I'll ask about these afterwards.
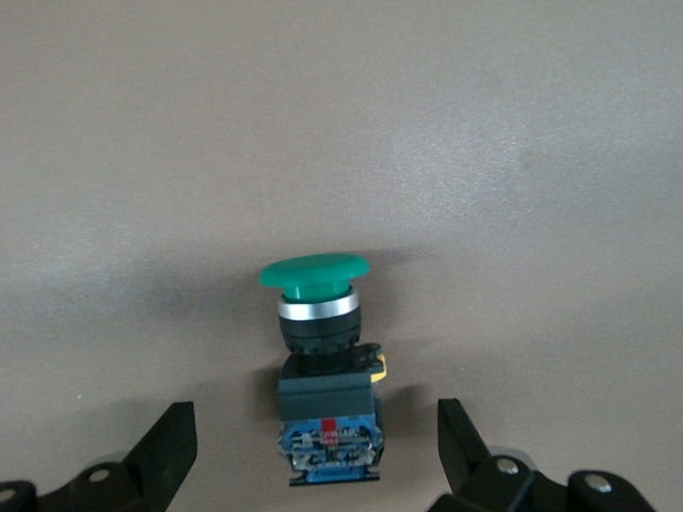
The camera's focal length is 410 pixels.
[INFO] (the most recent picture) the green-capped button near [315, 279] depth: 13.7 centimetres.
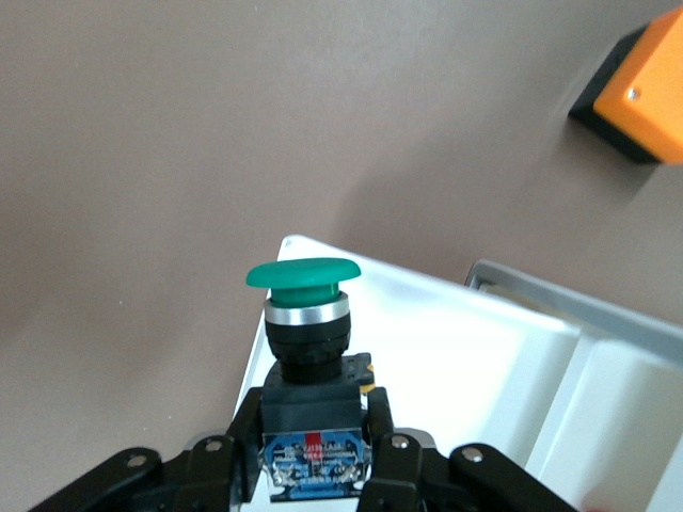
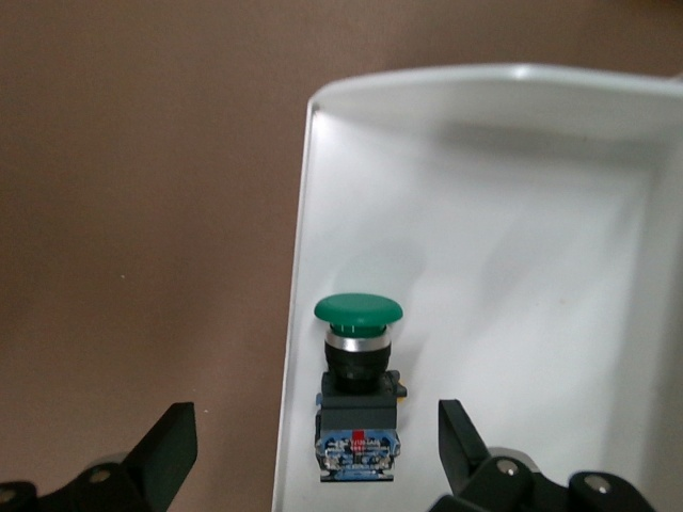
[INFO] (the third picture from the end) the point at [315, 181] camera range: 16.4 centimetres.
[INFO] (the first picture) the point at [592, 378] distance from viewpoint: 16.4 centimetres.
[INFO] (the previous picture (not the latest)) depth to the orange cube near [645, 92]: 26.7 centimetres.
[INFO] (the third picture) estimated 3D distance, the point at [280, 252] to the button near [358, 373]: 13.3 centimetres.
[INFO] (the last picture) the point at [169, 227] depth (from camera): 27.8 centimetres.
